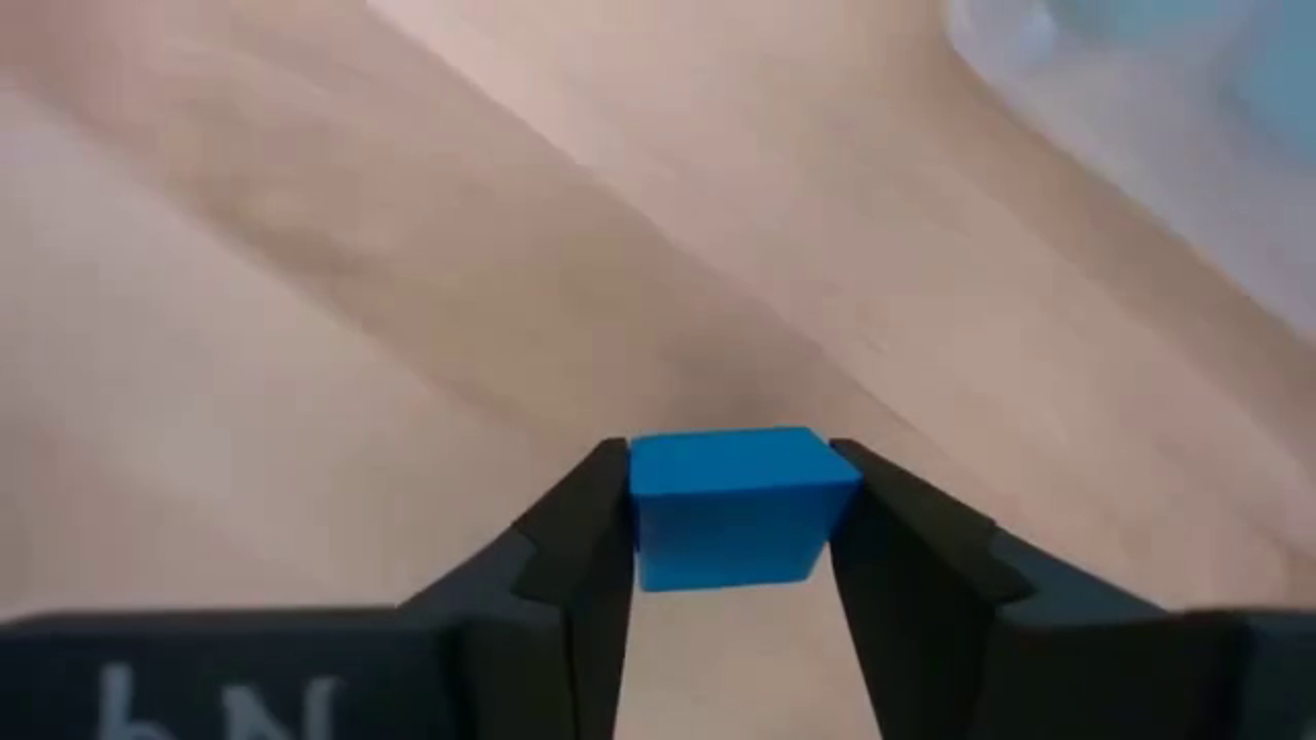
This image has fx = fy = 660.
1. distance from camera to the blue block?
88 mm, roughly.
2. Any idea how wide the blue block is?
28 mm, roughly.
